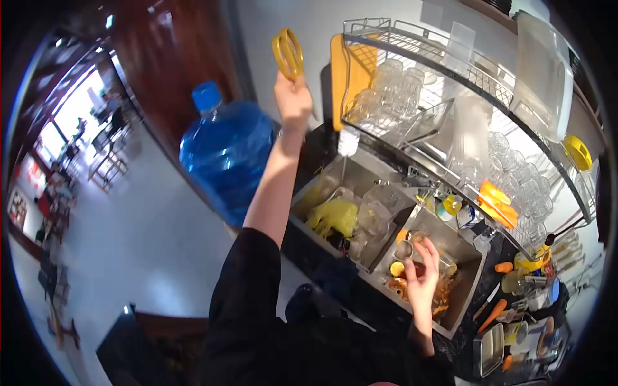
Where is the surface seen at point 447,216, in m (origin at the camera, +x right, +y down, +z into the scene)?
(0.535, 0.076, 0.633)

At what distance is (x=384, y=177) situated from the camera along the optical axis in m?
0.794

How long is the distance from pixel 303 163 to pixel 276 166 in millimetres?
518

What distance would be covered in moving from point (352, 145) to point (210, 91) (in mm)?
588

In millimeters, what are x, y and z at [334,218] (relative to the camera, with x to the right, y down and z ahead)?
(111, 94, 877)

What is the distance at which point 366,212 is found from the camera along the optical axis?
89.2 centimetres

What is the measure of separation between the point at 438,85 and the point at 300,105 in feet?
1.836

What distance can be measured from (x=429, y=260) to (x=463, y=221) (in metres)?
0.503

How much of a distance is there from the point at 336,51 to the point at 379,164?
532 millimetres

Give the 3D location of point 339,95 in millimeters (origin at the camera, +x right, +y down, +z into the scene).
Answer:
(86, -305, 527)

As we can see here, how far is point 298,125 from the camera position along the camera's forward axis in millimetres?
282

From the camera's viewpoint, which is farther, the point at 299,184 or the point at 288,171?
the point at 299,184

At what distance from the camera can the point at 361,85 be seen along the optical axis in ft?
1.864

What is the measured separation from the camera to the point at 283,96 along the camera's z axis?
0.279 metres

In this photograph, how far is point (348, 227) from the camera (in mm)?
855

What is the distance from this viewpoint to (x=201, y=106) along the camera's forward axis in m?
0.357

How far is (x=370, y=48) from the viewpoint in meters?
0.471

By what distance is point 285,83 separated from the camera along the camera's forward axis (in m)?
0.275

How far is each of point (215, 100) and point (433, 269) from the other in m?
0.571
